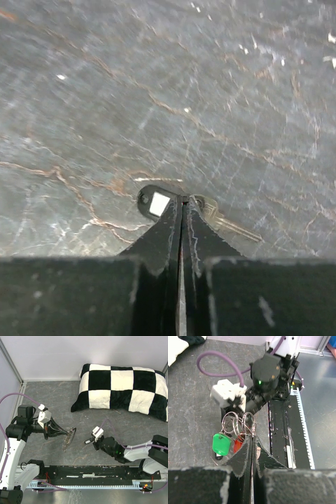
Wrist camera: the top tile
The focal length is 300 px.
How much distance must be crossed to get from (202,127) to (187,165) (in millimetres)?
32

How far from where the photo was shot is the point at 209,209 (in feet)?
0.659

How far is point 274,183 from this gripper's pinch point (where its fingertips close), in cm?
8.6

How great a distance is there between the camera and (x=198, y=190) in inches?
8.11

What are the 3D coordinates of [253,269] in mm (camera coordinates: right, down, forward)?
(9, 11, 32)

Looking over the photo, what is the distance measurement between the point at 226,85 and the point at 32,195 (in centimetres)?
16.4

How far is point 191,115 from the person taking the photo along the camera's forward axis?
0.227 metres

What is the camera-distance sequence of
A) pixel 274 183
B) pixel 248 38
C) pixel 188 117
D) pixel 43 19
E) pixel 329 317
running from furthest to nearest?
pixel 43 19 > pixel 248 38 > pixel 188 117 > pixel 274 183 > pixel 329 317

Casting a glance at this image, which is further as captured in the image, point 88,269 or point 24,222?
point 24,222

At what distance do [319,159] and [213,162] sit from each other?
7.5 centimetres

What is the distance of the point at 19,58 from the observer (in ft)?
0.841

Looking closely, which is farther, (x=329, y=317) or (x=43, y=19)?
(x=43, y=19)

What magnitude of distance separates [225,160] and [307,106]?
0.079m

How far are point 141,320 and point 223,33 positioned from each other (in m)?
0.259

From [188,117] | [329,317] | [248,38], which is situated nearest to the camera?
[329,317]

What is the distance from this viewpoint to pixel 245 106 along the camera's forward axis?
0.746 ft

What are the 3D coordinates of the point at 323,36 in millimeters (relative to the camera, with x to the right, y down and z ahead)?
(131, -112, 247)

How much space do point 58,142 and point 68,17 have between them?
12.2 centimetres

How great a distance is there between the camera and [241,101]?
229 millimetres

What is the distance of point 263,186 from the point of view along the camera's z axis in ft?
0.669

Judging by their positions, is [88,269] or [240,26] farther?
[240,26]

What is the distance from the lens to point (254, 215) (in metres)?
0.197

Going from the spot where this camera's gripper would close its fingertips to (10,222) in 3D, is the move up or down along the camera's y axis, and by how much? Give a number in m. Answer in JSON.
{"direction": "down", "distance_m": 0.019}

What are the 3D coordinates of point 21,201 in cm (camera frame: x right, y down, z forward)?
(-9.9, 2.3, 21.1)

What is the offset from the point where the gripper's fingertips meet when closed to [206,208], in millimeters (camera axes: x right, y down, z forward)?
(19, 10, 52)

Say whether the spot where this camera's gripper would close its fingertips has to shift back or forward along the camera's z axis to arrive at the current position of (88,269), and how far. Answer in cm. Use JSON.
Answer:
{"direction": "back", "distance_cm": 11.6}

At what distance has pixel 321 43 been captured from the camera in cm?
24.5
